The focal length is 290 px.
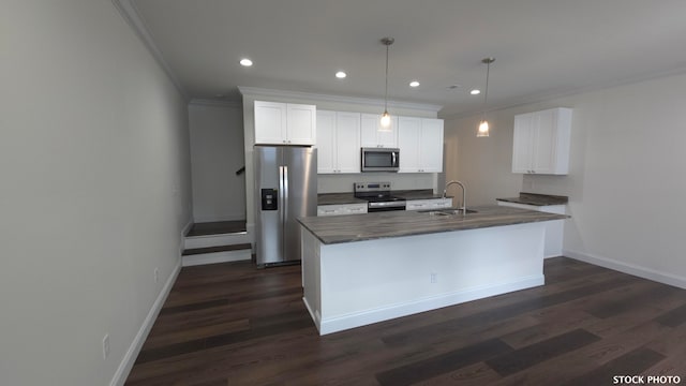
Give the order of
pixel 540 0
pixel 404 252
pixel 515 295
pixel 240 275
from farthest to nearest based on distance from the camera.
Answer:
pixel 240 275
pixel 515 295
pixel 404 252
pixel 540 0

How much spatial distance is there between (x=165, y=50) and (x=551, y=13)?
3.49 metres

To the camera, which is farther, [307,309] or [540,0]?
[307,309]

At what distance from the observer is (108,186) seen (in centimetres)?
184

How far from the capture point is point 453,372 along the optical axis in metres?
2.05

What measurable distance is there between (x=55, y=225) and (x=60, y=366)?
0.63 meters

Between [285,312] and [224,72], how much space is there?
9.69 feet

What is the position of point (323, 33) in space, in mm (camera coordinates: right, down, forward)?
(-176, -1416, 2570)

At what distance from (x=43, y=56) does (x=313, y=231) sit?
185cm

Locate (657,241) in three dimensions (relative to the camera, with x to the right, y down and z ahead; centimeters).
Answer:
(401, 62, 368)

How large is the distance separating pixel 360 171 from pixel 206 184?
9.95 ft

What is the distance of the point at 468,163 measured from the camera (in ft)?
21.4

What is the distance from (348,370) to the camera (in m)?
2.06

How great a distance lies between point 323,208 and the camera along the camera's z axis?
4.44 metres

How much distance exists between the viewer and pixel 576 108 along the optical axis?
4.43 m

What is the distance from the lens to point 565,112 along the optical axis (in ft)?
14.5

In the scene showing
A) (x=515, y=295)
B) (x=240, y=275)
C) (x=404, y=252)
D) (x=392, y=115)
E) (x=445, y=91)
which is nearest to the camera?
(x=404, y=252)

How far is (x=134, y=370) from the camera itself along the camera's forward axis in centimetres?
205

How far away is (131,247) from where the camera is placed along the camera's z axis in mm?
2197

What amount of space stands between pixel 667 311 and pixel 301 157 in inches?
175

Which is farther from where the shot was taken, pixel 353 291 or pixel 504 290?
pixel 504 290

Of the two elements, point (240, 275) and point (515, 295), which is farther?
point (240, 275)

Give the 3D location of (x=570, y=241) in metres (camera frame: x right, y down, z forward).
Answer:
(3.64, 0.78, 4.62)
